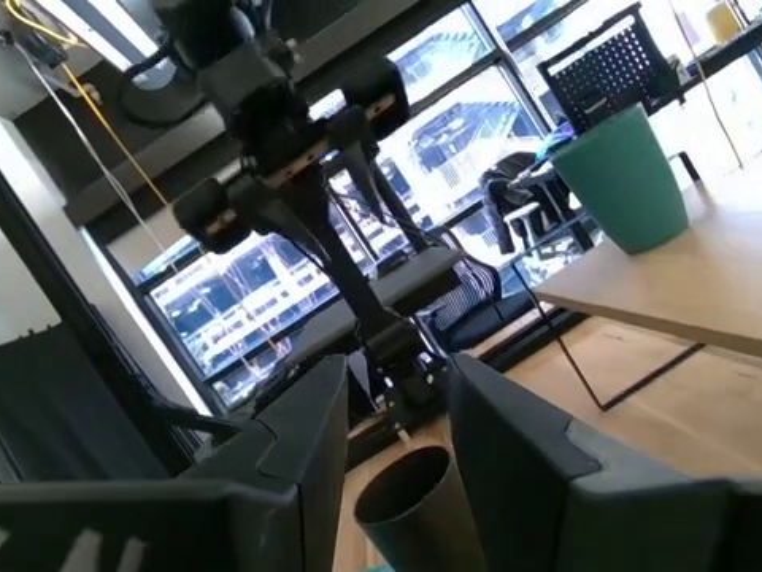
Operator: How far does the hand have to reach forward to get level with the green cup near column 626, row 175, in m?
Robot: 0.310
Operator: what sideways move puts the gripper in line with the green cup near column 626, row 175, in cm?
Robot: right by 20.1
